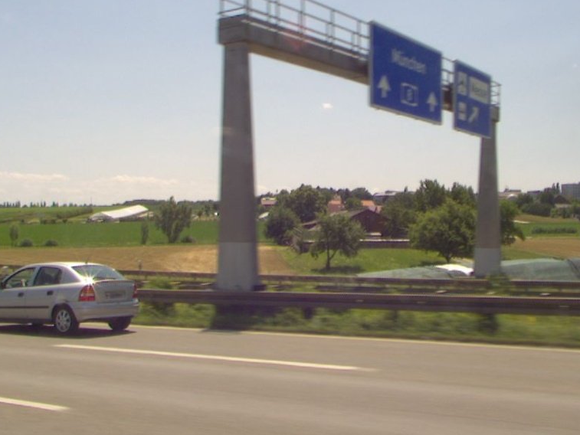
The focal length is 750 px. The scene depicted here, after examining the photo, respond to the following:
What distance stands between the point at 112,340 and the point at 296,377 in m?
5.85

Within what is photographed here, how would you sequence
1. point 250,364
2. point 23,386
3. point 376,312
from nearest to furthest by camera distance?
point 23,386 → point 250,364 → point 376,312

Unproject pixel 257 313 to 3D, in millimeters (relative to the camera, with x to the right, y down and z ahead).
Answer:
(-795, 2244, 18147)

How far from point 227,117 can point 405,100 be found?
7.95 metres

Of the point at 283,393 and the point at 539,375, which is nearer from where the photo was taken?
the point at 283,393

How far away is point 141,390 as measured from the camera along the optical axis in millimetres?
8654

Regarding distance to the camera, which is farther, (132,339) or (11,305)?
(11,305)

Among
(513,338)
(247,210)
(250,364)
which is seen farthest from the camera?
(247,210)

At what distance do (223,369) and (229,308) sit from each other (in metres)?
6.82

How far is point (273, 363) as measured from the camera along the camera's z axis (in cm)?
1088

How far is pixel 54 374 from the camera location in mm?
9975

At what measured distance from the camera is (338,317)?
635 inches

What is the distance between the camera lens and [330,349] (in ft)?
41.4

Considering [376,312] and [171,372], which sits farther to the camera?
[376,312]

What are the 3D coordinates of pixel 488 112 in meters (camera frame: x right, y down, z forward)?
(8.13, -4.15, 30.99)

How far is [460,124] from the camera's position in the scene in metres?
28.6

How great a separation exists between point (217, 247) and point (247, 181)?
72.4 inches

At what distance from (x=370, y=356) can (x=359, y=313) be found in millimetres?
6388

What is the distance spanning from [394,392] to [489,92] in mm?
24451

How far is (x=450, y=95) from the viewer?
2881cm

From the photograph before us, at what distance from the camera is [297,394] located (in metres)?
8.34

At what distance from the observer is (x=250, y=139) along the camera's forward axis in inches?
743

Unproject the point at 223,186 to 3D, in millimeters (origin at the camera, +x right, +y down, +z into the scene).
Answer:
(-1692, -754, 19171)
